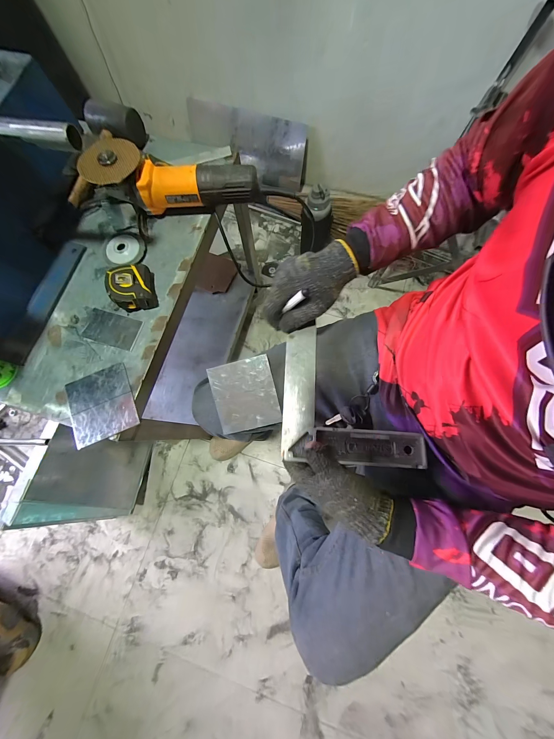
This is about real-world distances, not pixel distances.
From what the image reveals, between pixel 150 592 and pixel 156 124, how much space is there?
1818 millimetres

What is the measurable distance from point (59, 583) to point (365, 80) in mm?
2082

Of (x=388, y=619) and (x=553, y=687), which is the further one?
(x=553, y=687)

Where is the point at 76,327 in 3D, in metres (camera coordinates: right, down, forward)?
(-0.348, -0.073, 0.449)

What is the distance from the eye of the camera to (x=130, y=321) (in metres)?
0.447

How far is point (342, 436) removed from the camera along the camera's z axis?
34.4 cm

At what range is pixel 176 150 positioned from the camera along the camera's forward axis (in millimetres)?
544

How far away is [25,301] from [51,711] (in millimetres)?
1128

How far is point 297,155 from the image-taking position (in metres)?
1.316

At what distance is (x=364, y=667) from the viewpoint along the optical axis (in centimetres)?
33.6

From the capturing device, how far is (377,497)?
31.2cm

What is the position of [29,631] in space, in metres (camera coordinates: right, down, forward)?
(-0.700, 0.740, 0.733)

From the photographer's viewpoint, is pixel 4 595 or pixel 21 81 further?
pixel 4 595

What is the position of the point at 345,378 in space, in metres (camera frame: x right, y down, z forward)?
(0.109, 0.014, 0.412)

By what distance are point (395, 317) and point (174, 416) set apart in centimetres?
65.4

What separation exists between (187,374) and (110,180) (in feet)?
1.703

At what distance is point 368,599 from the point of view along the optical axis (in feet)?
1.158

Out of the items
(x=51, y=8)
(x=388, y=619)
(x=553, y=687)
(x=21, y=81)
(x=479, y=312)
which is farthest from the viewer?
(x=51, y=8)

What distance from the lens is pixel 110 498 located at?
757 mm

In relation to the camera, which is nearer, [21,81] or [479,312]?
[479,312]

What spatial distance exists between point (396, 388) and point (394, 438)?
0.227ft

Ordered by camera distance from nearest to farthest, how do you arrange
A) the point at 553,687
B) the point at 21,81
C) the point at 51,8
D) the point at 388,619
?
the point at 388,619, the point at 21,81, the point at 553,687, the point at 51,8

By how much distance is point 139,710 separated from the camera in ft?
2.307
